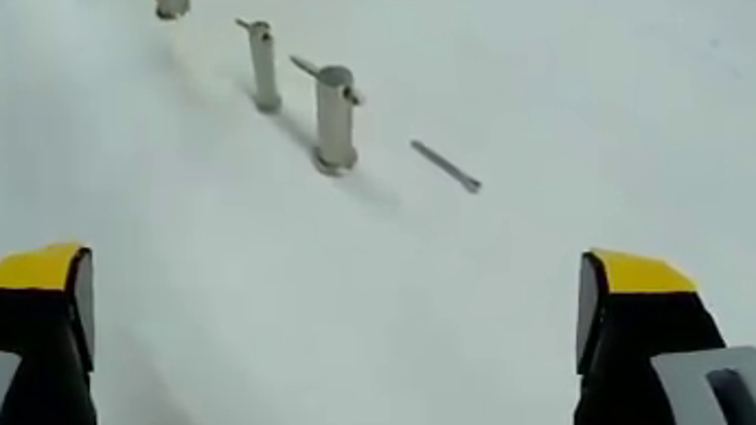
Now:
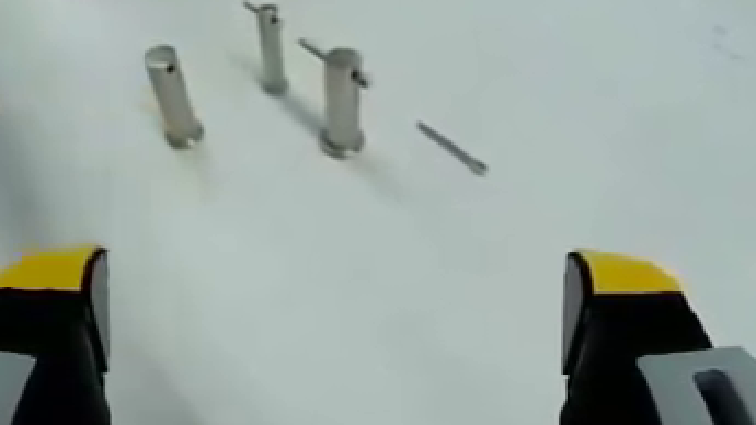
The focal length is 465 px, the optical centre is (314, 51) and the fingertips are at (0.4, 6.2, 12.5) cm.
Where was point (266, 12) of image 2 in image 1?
[258, 29]
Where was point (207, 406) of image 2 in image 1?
[206, 414]
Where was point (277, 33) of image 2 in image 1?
[269, 51]
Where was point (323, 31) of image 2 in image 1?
[314, 49]
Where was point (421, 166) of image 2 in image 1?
[414, 183]
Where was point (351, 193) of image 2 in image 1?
[344, 210]
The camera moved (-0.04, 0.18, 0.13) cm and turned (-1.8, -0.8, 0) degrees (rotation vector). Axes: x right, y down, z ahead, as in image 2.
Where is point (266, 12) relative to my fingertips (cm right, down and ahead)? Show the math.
Match in image 1: (258, 29)
Lens distortion: small
Corrected for the turn = (258, 29) rotated by (1.8, 0.8, 0) degrees = (264, 14)
Parallax in x = 264 - 266 = -2 px, too small to triangulate
Estimated depth ≈ 27.7 cm
Right of the camera = (x - centre x) * depth / focal length = (266 - 314) * 27.7 / 465 = -2.9 cm
Down from the camera = (y - centre y) * depth / focal length = (12 - 51) * 27.7 / 465 = -2.3 cm
Offset = (right, down, depth) - fingertips = (-2.9, -2.3, 27.7) - (0.4, 6.2, 12.5) = (-3.3, -8.5, 15.2) cm
Between the fingers? no
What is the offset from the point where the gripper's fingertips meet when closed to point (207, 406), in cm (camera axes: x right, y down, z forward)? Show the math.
Match in image 1: (206, 414)
Lens distortion: too large to triangulate
Estimated depth ≈ 15.3 cm
Right of the camera ≈ -4.6 cm
Down from the camera ≈ 15.3 cm
Offset = (right, down, depth) - fingertips = (-4.6, 15.3, 15.3) - (0.4, 6.2, 12.5) = (-5.0, 9.1, 2.8) cm
Between the fingers? no
